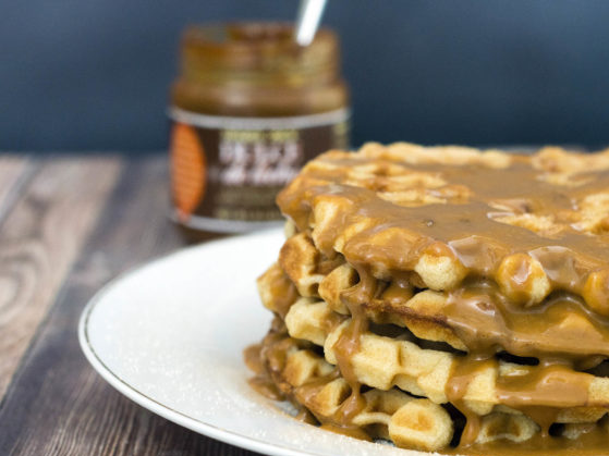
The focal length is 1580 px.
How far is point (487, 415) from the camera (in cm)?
49.4
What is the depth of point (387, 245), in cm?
49.6
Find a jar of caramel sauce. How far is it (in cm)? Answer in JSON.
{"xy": [250, 121], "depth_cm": 68.9}
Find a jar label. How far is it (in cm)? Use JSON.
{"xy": [243, 164], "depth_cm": 69.5}
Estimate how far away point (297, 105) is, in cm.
69.2
